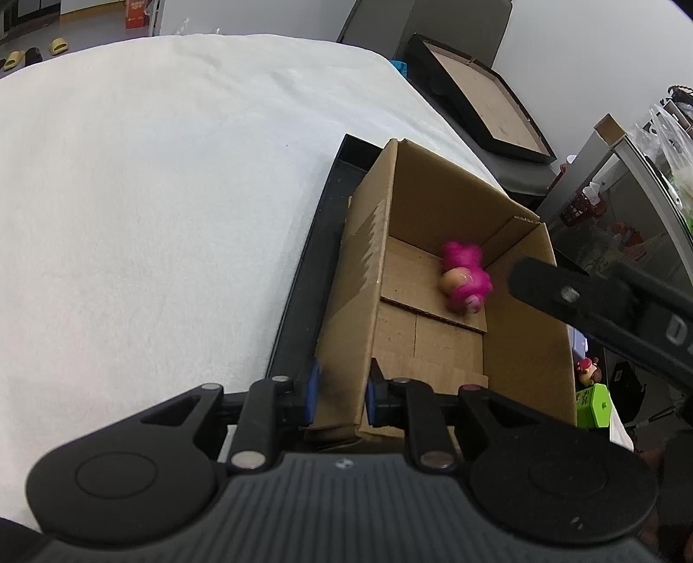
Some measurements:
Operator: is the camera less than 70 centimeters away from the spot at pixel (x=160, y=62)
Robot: Yes
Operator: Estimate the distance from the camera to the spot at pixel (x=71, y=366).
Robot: 14.2 centimeters
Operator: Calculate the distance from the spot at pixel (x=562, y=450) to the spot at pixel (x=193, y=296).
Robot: 20.8 centimeters
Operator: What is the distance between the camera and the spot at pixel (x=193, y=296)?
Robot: 19.6 centimeters
